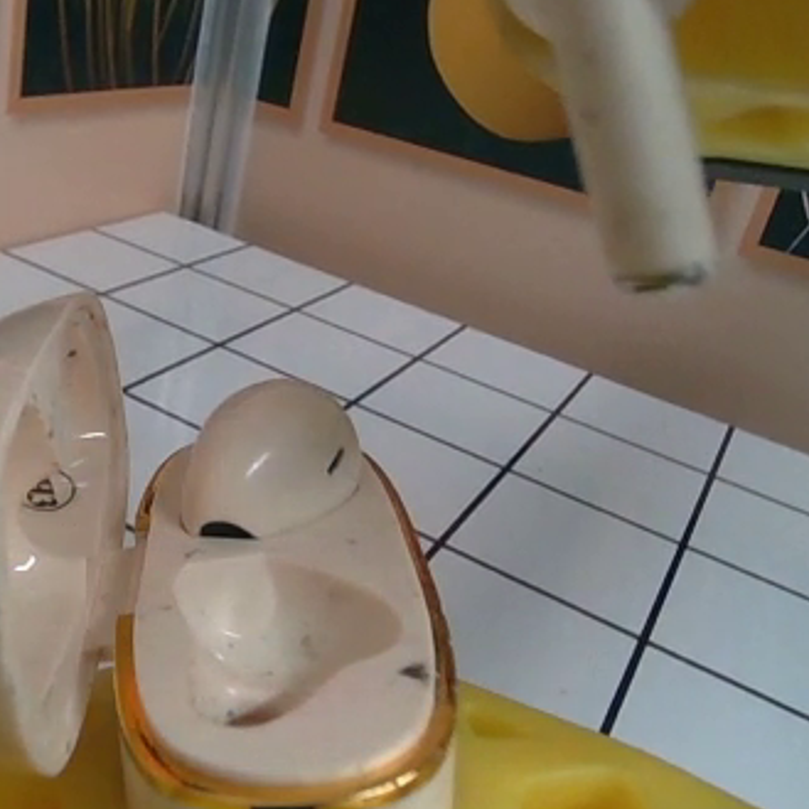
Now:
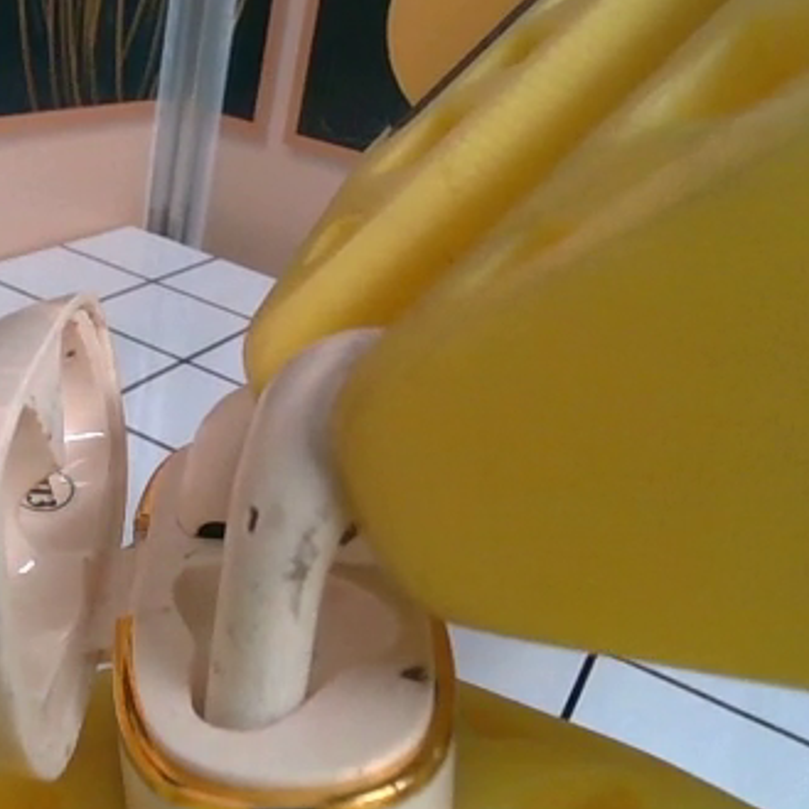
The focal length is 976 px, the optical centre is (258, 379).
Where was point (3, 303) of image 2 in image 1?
[35, 285]
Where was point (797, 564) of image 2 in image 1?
out of view
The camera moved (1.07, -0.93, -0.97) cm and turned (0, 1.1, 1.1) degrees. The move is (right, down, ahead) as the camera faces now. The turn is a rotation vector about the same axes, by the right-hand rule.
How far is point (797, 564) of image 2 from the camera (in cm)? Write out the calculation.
Same point in image 1: out of view, so can't triangulate
Estimated depth ≈ 4.4 cm
